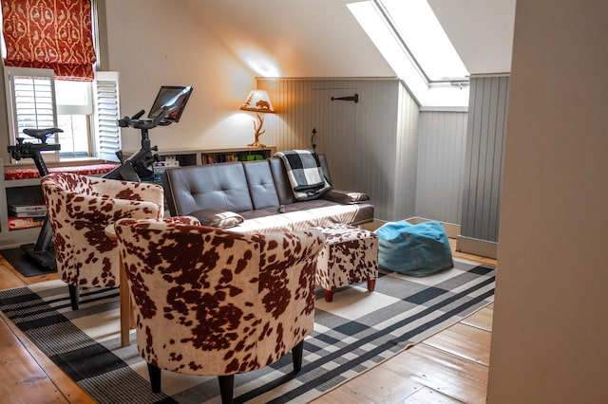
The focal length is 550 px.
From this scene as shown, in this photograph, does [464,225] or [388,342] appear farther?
[464,225]

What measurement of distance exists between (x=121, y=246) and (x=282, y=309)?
2.46 ft

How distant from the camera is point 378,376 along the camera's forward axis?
2.72 m

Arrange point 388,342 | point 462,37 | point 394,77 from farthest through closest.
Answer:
1. point 394,77
2. point 462,37
3. point 388,342

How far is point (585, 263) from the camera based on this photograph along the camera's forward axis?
5.35 ft

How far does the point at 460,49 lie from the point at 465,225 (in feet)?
5.18

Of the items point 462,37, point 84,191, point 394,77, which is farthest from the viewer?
point 394,77

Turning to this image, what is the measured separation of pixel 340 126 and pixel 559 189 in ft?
14.7

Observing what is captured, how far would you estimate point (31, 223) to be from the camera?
4.99 m

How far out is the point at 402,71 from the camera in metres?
5.39

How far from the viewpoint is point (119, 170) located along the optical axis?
14.2 ft

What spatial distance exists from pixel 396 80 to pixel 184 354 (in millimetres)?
3892

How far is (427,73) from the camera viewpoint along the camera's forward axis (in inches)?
220

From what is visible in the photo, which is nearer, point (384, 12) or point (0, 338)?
point (0, 338)

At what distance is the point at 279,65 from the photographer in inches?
251

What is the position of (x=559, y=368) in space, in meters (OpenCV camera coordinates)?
(0.80, 0.53, 1.73)

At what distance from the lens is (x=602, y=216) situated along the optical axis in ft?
5.20

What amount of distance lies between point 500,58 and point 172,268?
3.50 meters

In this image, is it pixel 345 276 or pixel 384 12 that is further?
pixel 384 12

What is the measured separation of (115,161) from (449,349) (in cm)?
398

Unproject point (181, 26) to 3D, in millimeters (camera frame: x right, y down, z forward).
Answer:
(-1376, -1986, 6172)

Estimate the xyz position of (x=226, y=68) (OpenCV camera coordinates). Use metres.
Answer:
(-0.93, -1.61, 6.61)

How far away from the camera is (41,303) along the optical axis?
3.64 metres
